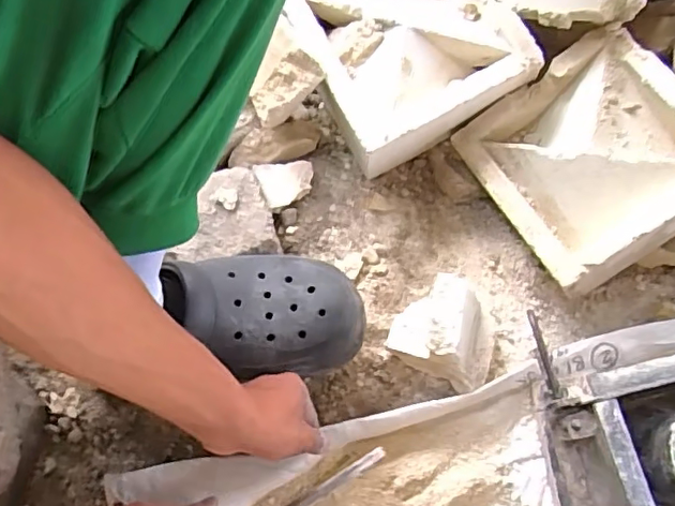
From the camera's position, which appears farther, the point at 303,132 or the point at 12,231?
the point at 303,132

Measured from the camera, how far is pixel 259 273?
1.804ft

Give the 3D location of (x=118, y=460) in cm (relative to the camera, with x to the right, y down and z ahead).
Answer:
(-20.6, 19.5, 57.7)

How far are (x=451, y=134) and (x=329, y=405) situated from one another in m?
0.310

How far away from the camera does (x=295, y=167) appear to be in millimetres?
642

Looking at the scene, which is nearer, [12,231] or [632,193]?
[12,231]

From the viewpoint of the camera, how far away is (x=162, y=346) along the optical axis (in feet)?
1.247

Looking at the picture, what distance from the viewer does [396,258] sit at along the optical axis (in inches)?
25.20

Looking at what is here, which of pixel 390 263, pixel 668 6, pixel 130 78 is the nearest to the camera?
pixel 130 78

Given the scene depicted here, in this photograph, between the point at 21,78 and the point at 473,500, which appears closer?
the point at 21,78

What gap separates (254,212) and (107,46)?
31.9 centimetres

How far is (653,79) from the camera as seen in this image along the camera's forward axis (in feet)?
1.875

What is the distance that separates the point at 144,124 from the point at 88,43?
2.08 inches

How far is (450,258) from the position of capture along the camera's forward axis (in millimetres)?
637

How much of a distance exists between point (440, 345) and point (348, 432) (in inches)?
4.54

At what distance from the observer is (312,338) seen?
0.522 m

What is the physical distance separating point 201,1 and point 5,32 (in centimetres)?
8.7

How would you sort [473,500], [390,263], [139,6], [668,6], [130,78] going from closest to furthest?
[139,6], [130,78], [473,500], [390,263], [668,6]

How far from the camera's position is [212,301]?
1.710ft

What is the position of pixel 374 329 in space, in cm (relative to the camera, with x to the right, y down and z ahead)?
(3.7, 7.6, 61.1)

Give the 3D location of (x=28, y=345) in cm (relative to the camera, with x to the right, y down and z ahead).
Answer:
(-16.4, 4.9, 32.4)

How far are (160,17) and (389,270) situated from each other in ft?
1.308

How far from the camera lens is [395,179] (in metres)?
0.683
